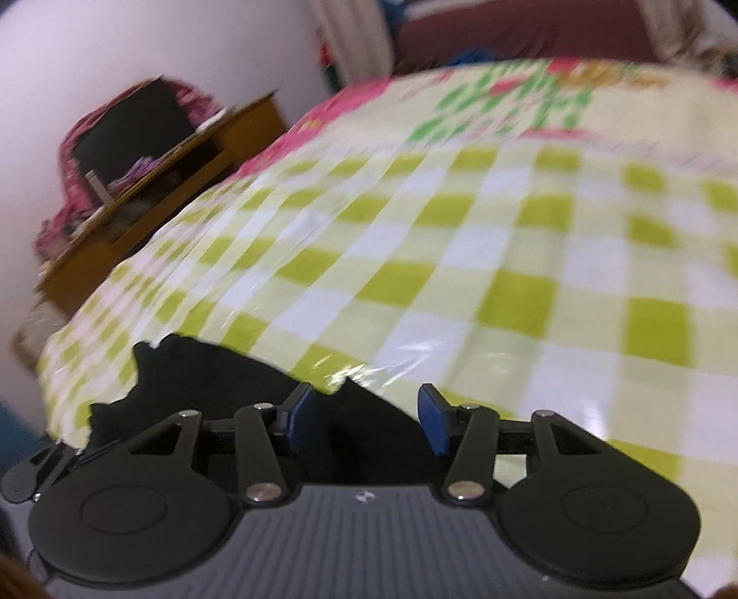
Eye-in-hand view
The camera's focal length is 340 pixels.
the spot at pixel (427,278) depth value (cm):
28.4
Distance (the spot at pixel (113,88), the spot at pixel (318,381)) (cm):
191.8
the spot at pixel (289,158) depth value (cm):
65.2
